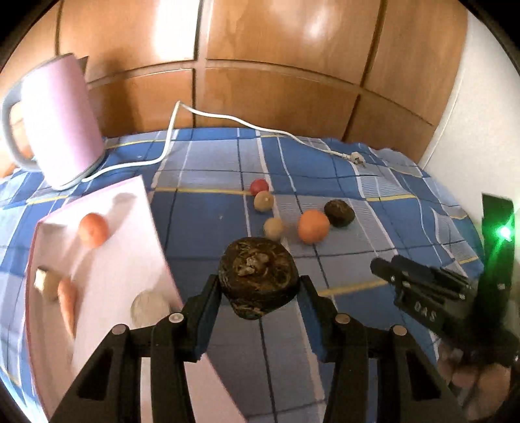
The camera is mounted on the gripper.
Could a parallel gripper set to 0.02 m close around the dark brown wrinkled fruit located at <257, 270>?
no

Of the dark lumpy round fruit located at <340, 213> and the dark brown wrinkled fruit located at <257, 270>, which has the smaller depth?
the dark brown wrinkled fruit

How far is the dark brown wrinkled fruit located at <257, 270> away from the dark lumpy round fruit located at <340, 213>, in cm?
about 19.0 cm

